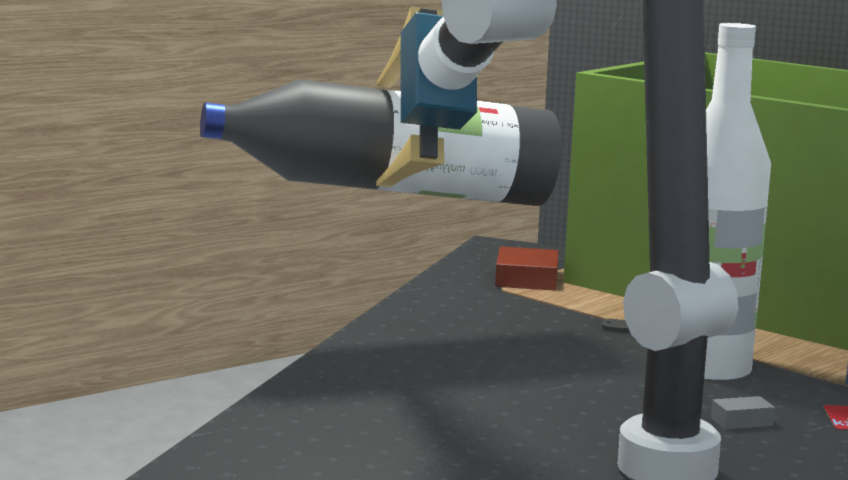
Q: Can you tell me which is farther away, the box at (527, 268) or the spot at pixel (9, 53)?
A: the spot at pixel (9, 53)
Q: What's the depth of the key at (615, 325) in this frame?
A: 4.8 feet
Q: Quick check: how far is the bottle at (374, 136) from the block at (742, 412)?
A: 1.2 feet
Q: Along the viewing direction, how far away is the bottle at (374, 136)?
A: 4.3 feet
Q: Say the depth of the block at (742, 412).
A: 4.0 feet
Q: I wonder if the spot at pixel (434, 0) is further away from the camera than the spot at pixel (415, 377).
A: yep
